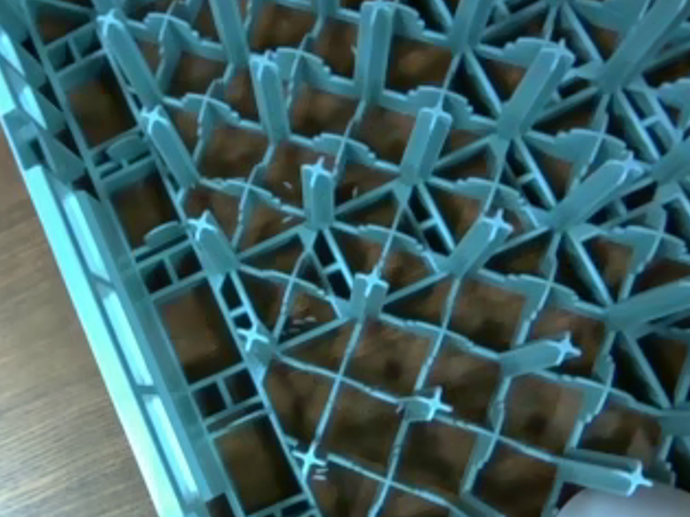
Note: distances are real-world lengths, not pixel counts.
Pixel (29, 209) lies at a distance from pixel (612, 165) of about 29.6 cm.
The straight-line distance between pixel (104, 165) and pixel (121, 301) is 11.0 cm.
Pixel (688, 7) and pixel (366, 69) are 13.0 cm apart.
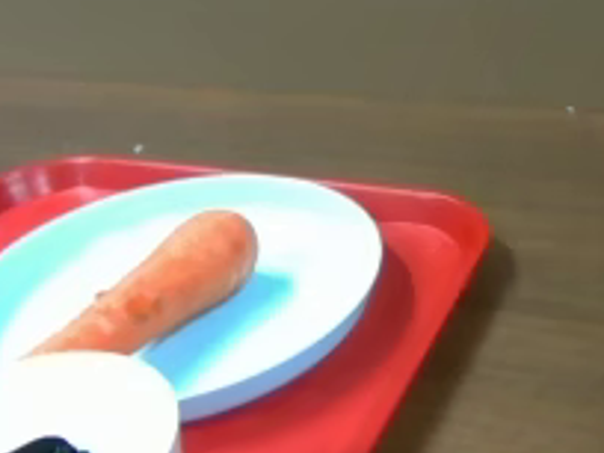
Pixel (111, 188) lies at a distance from pixel (478, 282) of about 23.8 cm.
The straight-line distance between pixel (590, 128) and pixel (93, 25) is 37.6 cm.
Pixel (339, 193) and pixel (19, 300) are 15.9 cm apart.
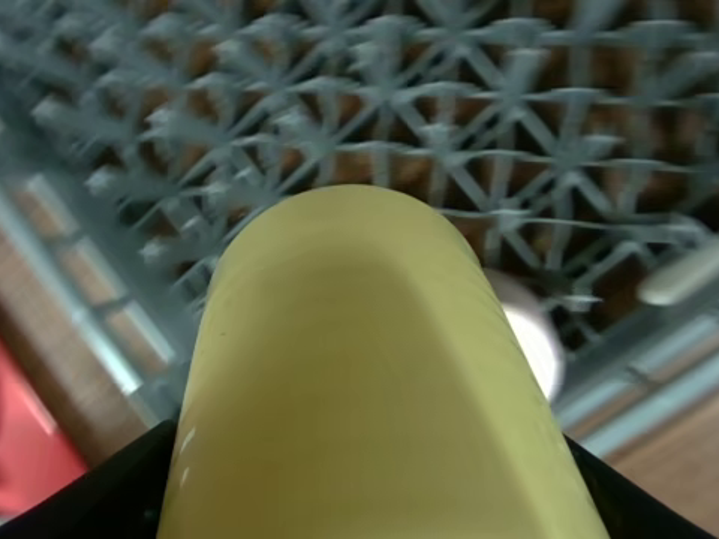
Pixel (448, 131) lies at a distance from pixel (357, 110) of about 6.0 cm.
The straight-line distance between pixel (337, 313) and pixel (204, 478) is 2.8 cm.
Pixel (590, 123) and pixel (258, 29) are 21.9 cm apart.
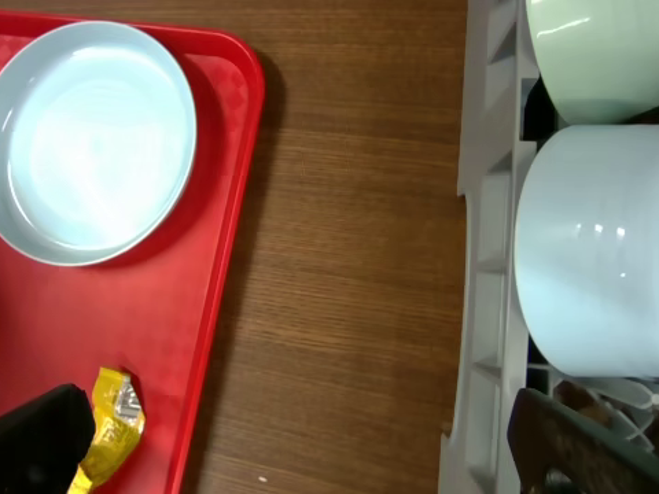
Pixel (348, 190) lies at a distance from pixel (656, 132) of about 17.5 cm.
The straight-line distance between pixel (144, 194) and pixel (283, 432) is 19.6 cm.
Pixel (30, 417) and pixel (197, 207) are 25.8 cm apart.
